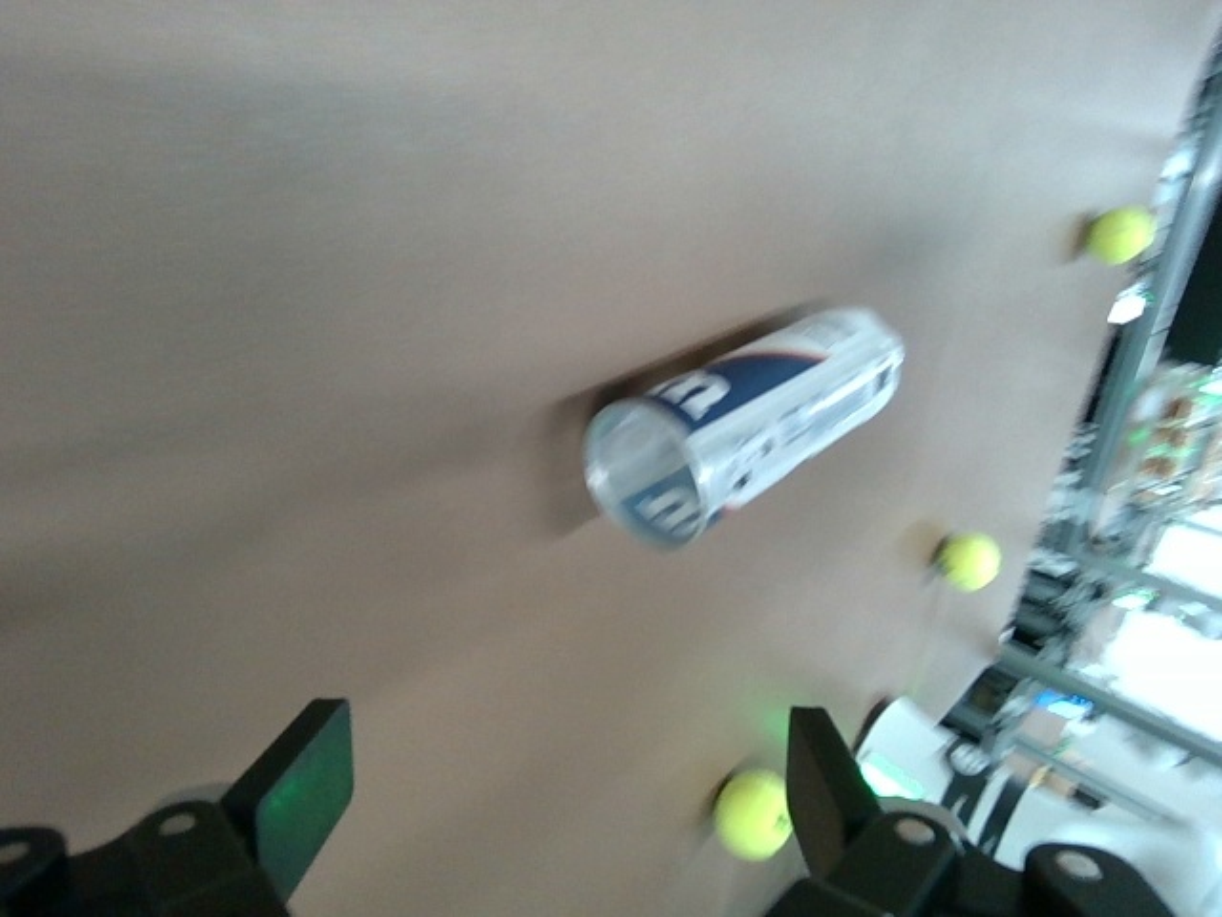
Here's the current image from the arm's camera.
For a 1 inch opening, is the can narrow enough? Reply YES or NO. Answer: NO.
